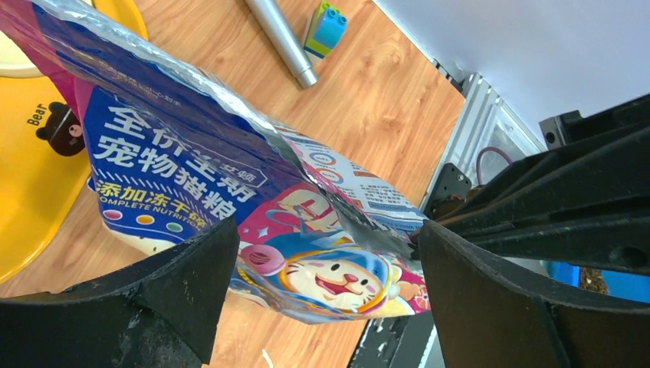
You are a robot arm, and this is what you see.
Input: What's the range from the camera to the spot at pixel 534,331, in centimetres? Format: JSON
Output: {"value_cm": 6.7}
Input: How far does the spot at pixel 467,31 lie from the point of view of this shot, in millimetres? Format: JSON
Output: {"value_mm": 590}
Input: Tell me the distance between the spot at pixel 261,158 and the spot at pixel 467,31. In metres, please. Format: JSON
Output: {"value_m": 0.588}
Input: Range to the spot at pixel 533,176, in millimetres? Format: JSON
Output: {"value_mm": 152}
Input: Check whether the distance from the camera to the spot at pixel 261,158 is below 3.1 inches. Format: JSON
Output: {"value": false}
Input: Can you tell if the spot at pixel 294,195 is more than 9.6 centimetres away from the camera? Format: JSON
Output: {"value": true}
